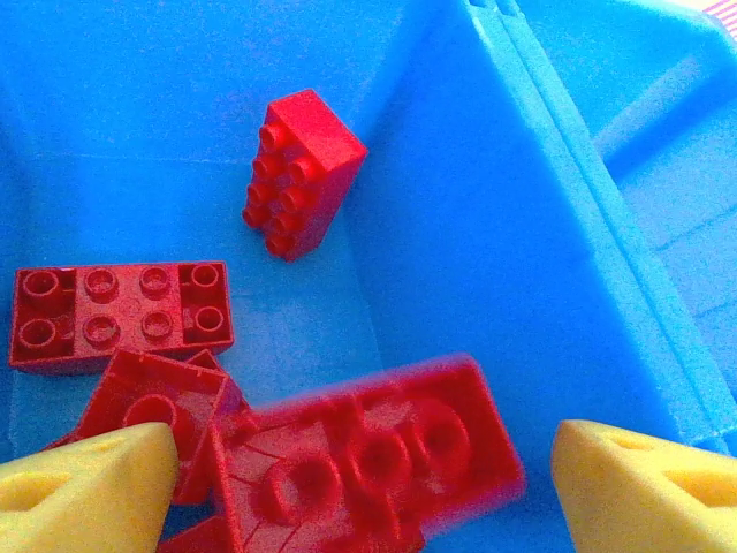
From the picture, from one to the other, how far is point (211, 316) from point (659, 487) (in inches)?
5.28

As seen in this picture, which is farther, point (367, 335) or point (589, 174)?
point (367, 335)

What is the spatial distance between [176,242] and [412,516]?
0.453 feet

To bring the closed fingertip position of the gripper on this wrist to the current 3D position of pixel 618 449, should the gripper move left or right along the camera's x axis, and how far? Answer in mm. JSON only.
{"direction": "right", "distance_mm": 42}

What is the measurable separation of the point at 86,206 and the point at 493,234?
152 mm

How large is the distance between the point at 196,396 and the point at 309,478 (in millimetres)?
48

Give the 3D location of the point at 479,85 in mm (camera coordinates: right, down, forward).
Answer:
(33, -55, 128)

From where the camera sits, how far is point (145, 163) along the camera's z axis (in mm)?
190

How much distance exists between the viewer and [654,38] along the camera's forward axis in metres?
0.198

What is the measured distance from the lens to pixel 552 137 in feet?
0.375

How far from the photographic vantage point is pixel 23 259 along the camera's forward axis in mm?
157

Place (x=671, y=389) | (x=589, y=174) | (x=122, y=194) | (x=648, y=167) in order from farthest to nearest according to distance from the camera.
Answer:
1. (x=648, y=167)
2. (x=122, y=194)
3. (x=589, y=174)
4. (x=671, y=389)

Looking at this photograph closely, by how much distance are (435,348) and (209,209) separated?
11.2 cm

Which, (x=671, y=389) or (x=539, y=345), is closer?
(x=671, y=389)

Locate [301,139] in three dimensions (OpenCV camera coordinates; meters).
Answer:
(-0.019, -0.044, 0.144)

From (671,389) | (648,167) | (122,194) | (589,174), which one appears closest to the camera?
(671,389)

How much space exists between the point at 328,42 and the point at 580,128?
91mm

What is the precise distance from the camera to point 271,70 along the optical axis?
165 millimetres

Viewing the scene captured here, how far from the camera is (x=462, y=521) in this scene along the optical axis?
14.5 centimetres

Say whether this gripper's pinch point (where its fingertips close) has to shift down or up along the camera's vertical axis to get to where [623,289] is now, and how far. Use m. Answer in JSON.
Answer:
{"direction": "up", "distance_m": 0.033}

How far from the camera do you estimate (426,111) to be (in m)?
0.152

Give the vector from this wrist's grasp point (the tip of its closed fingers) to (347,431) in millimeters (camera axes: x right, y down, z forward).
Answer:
(-4, -2, 6)

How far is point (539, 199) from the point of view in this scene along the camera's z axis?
11.3 cm

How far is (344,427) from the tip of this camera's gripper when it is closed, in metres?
0.008

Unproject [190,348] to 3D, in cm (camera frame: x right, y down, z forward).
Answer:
(-5.6, 2.3, 14.8)

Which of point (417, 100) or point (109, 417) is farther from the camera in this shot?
point (417, 100)

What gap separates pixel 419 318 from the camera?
164 millimetres
